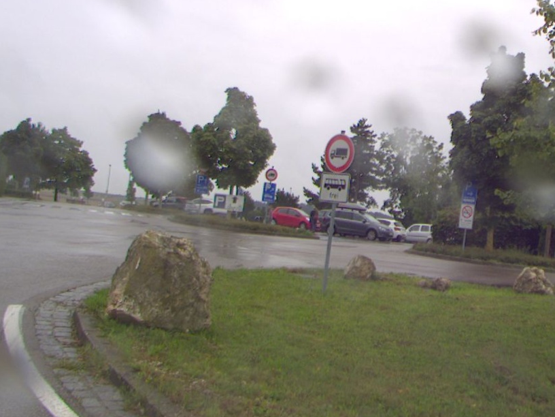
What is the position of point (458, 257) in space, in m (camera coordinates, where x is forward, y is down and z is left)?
(23.37, 1.70, -6.44)

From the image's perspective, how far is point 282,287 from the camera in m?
10.9

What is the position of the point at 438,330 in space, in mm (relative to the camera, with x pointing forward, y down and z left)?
(8427, 1516, -2059)

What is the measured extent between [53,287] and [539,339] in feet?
20.3

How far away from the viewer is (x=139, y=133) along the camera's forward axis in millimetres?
64553

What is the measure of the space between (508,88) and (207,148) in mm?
15112

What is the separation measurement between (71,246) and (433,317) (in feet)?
26.9

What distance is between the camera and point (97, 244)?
15785 millimetres

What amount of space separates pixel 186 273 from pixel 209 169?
27.7 metres

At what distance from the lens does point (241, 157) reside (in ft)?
107

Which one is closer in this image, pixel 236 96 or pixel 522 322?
pixel 522 322

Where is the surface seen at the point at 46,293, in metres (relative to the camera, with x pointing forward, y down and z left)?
(8.73, 0.96, 2.64)

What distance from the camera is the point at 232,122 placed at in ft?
109

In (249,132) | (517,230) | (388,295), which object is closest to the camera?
(388,295)

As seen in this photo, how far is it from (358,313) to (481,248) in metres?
17.5

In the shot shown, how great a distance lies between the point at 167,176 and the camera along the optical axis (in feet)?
175

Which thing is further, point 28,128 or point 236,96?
point 28,128

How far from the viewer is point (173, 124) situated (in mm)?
54102

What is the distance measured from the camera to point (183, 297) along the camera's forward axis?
6741 mm

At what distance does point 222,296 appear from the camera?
960 cm

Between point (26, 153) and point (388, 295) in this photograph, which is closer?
point (388, 295)

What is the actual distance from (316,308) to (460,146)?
55.8 ft

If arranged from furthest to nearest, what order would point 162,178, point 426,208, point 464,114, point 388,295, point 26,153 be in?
1. point 426,208
2. point 26,153
3. point 162,178
4. point 464,114
5. point 388,295
